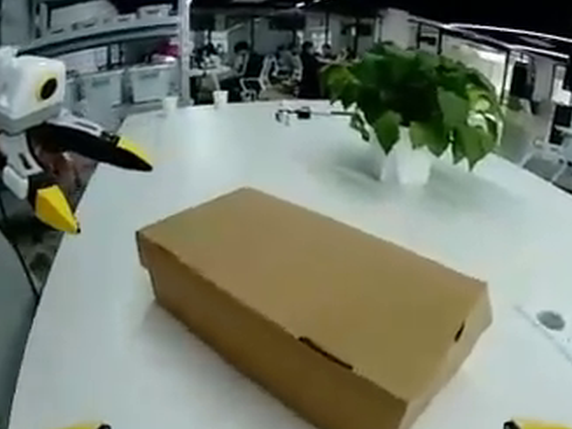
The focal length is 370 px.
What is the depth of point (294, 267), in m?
0.299
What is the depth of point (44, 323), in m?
0.346
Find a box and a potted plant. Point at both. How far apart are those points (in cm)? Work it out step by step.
Box: pixel (352, 326), depth ≈ 24.1 cm
Potted plant: pixel (422, 105), depth ≈ 59.5 cm
Difference across the image ≈ 37.3 cm
Depth difference = 59.5 - 24.1 = 35.4 cm
Distance = √(difference across the image² + depth difference²) = √(37.3² + 35.4²) = 51.4 cm
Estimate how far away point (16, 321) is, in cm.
33.8
